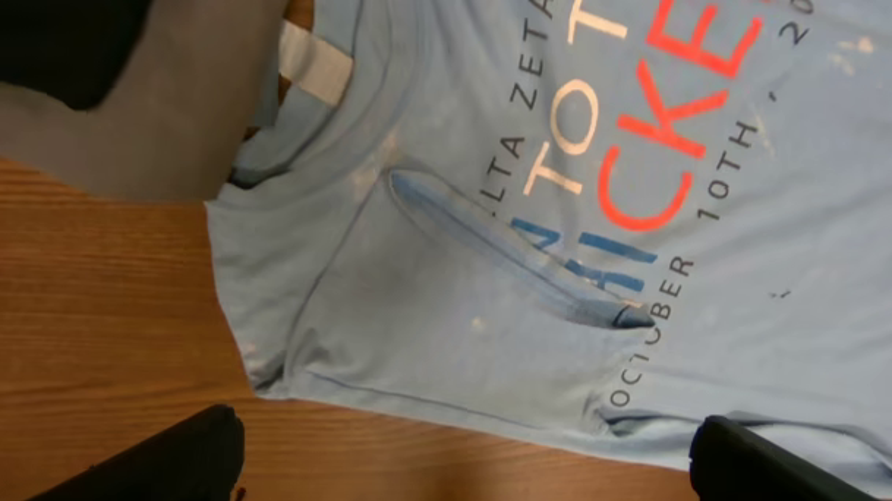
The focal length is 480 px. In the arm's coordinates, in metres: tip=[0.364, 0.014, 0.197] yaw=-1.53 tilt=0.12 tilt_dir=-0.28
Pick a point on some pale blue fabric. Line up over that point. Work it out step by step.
Pale blue fabric: pixel (431, 295)
Where the gripper would land: (455, 208)
Error right in the image ≈ -0.015 m
Error up in the image ≈ -0.057 m
Image right, in the arm's axes = (cos(yaw), sin(yaw)) = (cos(-1.53), sin(-1.53)) = (0.041, -0.999)
Image up, in the arm's axes = (-sin(yaw), cos(yaw)) = (0.999, 0.041)
Move = error right × image right + error up × image up = -0.015 × (0.041, -0.999) + (-0.057) × (0.999, 0.041) = (-0.058, 0.013) m
Target = tip + move = (0.364, 0.014) + (-0.058, 0.013) = (0.306, 0.027) m
Length of the move = √((-0.058)² + 0.013²) = 0.059 m
Already lined up (within 0.02 m)? 0.059 ≥ 0.02, so no
